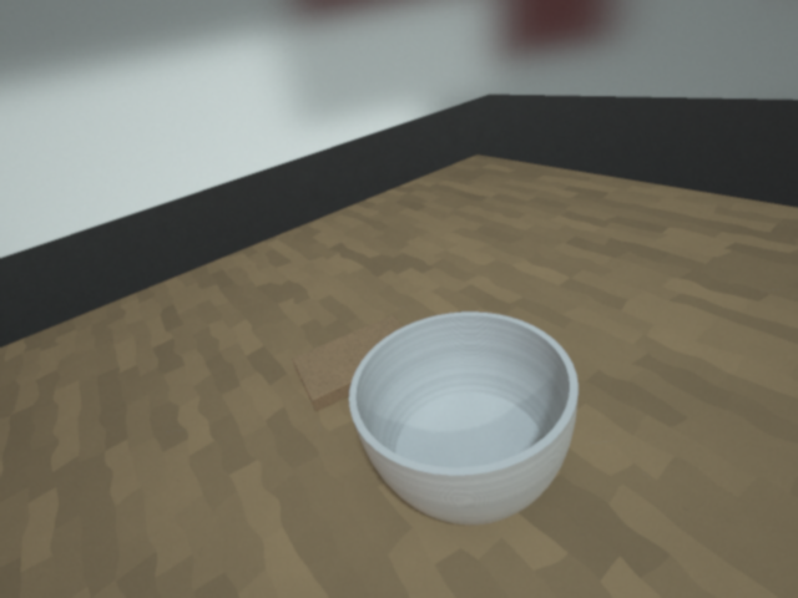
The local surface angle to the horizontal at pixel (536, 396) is 72 deg.
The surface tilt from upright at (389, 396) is 13 deg.
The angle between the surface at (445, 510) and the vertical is 11 deg.
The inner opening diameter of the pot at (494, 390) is 10 cm.
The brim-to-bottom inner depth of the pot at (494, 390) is 5 cm.
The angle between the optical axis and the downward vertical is 58 deg.
